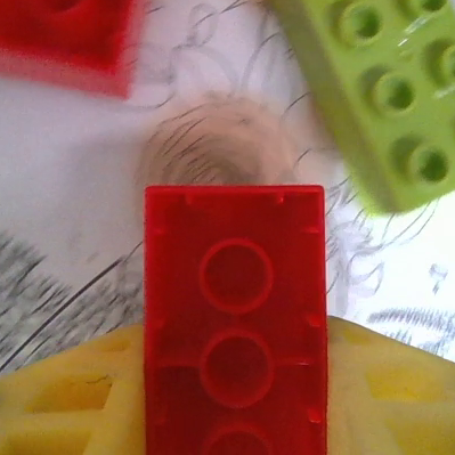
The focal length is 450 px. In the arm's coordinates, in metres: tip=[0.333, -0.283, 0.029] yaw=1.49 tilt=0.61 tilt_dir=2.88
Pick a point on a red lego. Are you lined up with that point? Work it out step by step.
Red lego: at (234, 341)
Where the gripper would land if it went straight down: (237, 344)
Error right in the image ~ -0.002 m
Error up in the image ~ 0.005 m
Image right, in the arm's axes = (cos(yaw), sin(yaw)) = (cos(1.49), sin(1.49)) = (0.081, 0.997)
Image up, in the arm's axes = (-sin(yaw), cos(yaw)) = (-0.997, 0.081)
Move = error right * image right + error up * image up = -0.002 * (0.081, 0.997) + 0.005 * (-0.997, 0.081) = (-0.005, -0.002) m
New position = tip + move = (0.333, -0.283) + (-0.005, -0.002) = (0.328, -0.285) m
Length of the move = sqrt((-0.005)**2 + (-0.002)**2) = 0.005 m
Lined up (within 0.02 m)? 0.005 < 0.02, so yes
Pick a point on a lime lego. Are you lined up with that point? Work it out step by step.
Lime lego: at (393, 62)
Where the gripper would land if it went straight down: (237, 344)
Error right in the image ~ 0.033 m
Error up in the image ~ 0.058 m
Image right, in the arm's axes = (cos(yaw), sin(yaw)) = (cos(1.49), sin(1.49)) = (0.081, 0.997)
Image up, in the arm's axes = (-sin(yaw), cos(yaw)) = (-0.997, 0.081)
Move = error right * image right + error up * image up = 0.033 * (0.081, 0.997) + 0.058 * (-0.997, 0.081) = (-0.055, 0.038) m
New position = tip + move = (0.333, -0.283) + (-0.055, 0.038) = (0.278, -0.245) m
Length of the move = sqrt((-0.055)**2 + 0.038**2) = 0.067 m
Lined up (within 0.02 m)? 0.067 >= 0.02, so no
